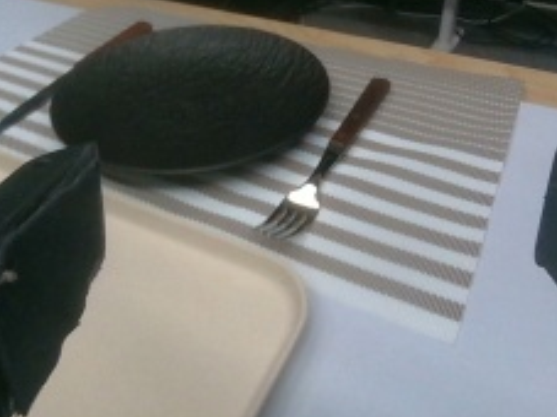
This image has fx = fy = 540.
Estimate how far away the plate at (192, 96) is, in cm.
40.3
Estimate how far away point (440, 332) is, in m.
0.26
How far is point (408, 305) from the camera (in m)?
0.27
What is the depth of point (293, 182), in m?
0.35
